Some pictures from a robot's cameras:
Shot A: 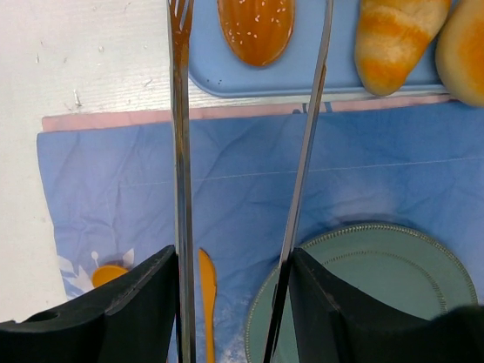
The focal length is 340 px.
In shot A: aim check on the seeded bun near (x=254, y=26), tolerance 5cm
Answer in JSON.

{"answer": true}

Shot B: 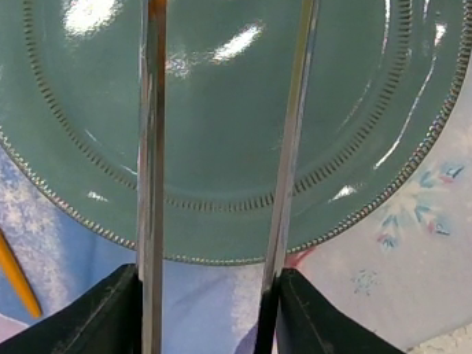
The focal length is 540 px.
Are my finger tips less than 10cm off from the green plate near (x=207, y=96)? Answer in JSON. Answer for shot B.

{"answer": false}

